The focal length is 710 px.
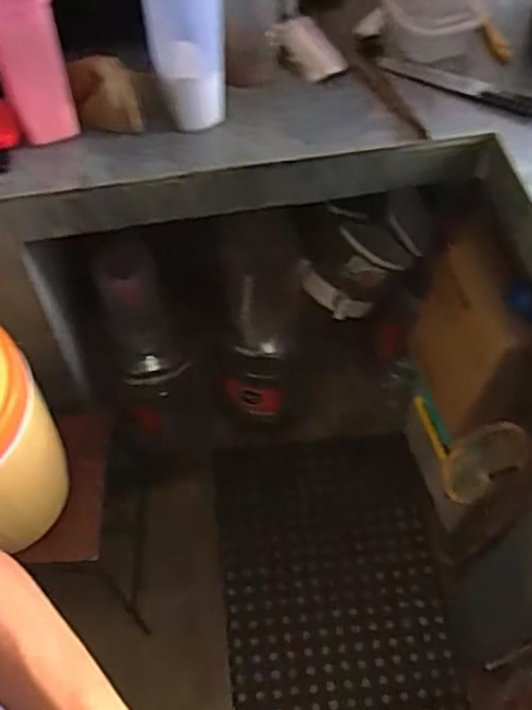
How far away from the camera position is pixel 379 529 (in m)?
1.589

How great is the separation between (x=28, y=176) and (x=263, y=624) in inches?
40.45

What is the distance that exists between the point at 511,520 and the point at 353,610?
50.2 centimetres

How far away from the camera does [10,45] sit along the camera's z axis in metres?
0.902

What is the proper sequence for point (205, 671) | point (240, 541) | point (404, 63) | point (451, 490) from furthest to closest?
point (240, 541) > point (205, 671) > point (451, 490) > point (404, 63)

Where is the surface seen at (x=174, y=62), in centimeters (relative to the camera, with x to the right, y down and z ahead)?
(-12.4, -39.4, 100.2)

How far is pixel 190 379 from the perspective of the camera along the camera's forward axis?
5.068 ft

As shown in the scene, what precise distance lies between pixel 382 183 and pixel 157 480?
900 millimetres

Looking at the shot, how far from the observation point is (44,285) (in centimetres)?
110.4

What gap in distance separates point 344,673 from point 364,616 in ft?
0.428

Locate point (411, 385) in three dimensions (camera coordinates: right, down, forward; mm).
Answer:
(363, 77, 1753)

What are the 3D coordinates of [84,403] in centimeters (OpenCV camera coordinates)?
(-37.3, 10.2, 144.8)

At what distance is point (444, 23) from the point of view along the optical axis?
1.115m

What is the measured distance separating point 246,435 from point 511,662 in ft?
2.487

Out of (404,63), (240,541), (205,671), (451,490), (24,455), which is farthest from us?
(240,541)

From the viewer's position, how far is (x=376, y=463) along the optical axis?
1.623 m

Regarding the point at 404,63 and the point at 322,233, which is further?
the point at 322,233

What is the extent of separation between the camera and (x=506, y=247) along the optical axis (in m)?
1.200

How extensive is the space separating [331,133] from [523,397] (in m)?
0.611

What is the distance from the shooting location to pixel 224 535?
161.2cm

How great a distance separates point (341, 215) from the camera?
145.0 centimetres

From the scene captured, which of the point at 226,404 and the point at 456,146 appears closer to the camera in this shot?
the point at 456,146

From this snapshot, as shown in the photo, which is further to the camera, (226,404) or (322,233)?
(226,404)
